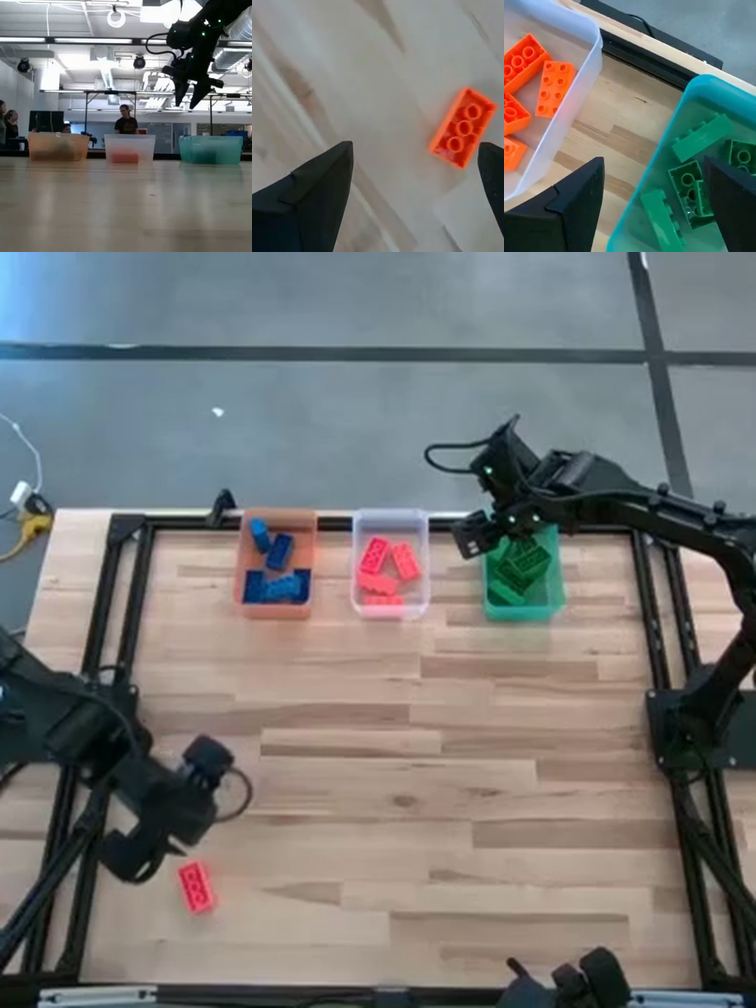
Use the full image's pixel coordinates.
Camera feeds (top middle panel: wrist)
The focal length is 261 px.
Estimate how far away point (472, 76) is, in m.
0.258
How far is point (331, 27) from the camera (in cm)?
24.6
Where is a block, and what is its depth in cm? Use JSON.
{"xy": [464, 126], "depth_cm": 22.9}
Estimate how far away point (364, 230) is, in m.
0.240
